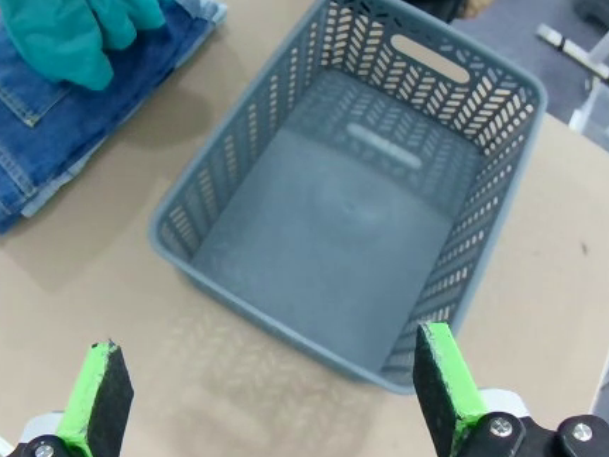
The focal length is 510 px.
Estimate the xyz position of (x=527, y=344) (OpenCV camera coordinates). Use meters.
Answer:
(0.223, 0.117, 0.472)

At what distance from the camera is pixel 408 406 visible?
17.41 inches

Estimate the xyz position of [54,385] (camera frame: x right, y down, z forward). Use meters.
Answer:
(-0.226, 0.144, 0.414)

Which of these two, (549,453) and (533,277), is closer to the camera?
(549,453)

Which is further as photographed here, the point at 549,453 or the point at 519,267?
the point at 519,267

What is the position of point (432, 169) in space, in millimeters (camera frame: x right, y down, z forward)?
(132, -60, 518)

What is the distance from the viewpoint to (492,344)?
0.469 m

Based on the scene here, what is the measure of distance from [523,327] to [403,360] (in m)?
0.152

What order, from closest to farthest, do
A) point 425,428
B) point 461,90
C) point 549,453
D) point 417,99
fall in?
point 549,453, point 425,428, point 461,90, point 417,99

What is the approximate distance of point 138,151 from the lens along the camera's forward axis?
0.497 m

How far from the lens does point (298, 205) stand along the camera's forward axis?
490 millimetres

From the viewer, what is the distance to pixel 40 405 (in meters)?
0.406

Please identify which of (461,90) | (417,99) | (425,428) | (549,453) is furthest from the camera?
(417,99)

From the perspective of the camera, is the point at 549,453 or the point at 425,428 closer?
the point at 549,453

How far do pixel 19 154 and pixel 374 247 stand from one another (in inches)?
13.47

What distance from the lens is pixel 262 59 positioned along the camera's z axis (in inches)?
21.54

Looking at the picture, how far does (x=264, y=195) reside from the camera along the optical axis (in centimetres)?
49.0

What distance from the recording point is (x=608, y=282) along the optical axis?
1.648 ft

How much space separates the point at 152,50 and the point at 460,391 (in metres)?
0.466

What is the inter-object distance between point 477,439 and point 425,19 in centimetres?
41.9

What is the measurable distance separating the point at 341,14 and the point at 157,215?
0.895ft

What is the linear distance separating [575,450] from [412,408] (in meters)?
0.383

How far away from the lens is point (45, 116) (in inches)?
16.96
